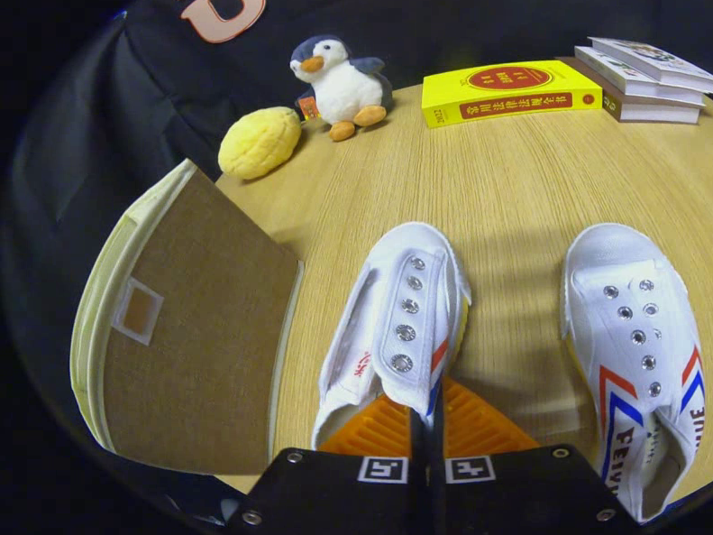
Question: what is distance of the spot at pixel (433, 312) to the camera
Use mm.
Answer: 148 mm

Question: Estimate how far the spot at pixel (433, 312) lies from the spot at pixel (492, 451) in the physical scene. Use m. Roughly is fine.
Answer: 0.09 m

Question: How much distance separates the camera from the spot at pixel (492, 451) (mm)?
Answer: 73 mm

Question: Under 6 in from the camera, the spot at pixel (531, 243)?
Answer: no

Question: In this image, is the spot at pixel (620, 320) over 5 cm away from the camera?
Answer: yes

